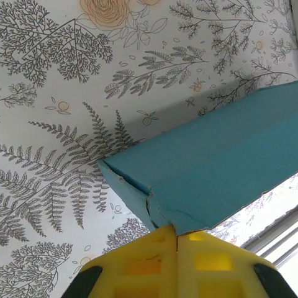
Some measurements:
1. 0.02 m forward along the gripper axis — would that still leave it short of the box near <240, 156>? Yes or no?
yes
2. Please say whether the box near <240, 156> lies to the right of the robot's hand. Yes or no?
yes
